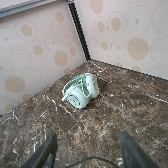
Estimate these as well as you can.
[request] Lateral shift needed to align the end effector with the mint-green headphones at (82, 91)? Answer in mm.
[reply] 20 millimeters to the left
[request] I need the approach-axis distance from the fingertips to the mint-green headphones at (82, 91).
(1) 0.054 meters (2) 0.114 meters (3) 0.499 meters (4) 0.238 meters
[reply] (4)
